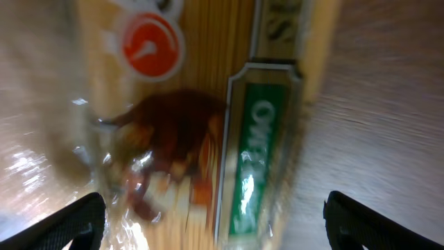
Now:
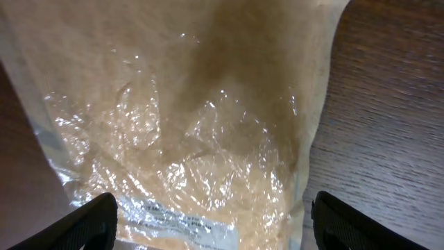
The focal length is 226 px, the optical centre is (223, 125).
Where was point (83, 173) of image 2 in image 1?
out of view
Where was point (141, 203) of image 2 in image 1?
out of view
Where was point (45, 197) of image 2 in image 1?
out of view
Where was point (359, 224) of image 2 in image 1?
on the gripper
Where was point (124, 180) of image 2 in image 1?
out of view
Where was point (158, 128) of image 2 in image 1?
out of view
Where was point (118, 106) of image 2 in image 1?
out of view
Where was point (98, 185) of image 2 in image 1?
out of view
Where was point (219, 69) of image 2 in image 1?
out of view
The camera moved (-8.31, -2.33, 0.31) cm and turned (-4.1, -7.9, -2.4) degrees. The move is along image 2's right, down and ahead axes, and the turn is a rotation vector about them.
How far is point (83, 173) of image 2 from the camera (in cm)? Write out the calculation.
Match in image 1: out of view, so can't triangulate
Depth: about 14.2 cm
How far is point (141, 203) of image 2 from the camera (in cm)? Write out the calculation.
Match in image 1: out of view, so can't triangulate
Depth: about 14.4 cm
